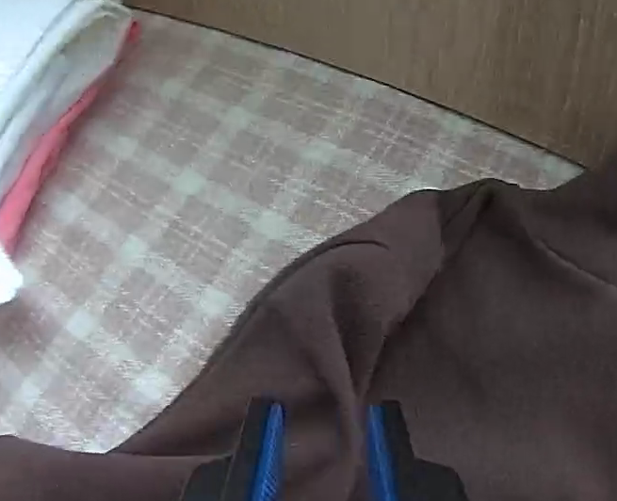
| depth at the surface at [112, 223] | 23.4 cm |
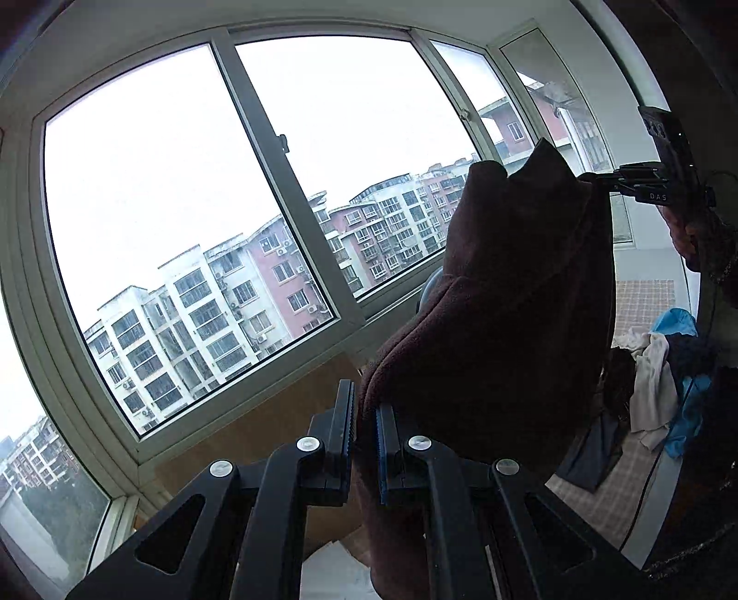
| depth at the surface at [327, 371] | 60.4 cm |
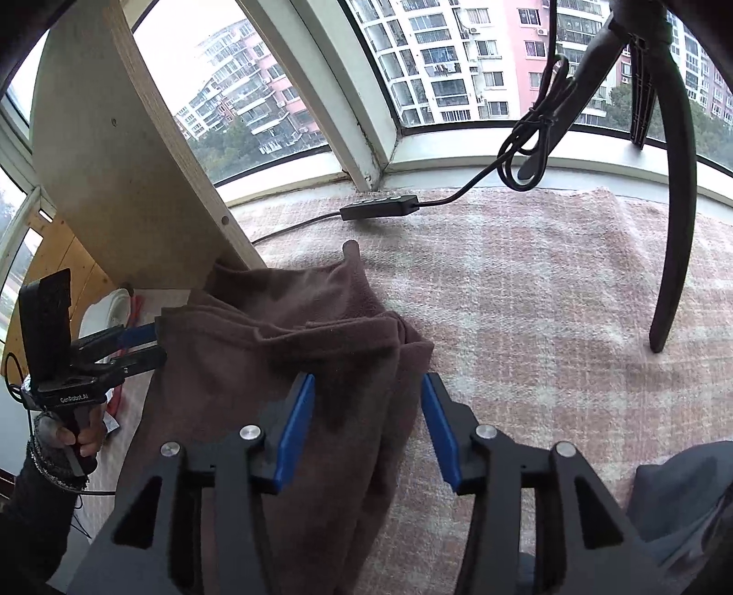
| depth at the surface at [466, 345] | 15.5 cm |
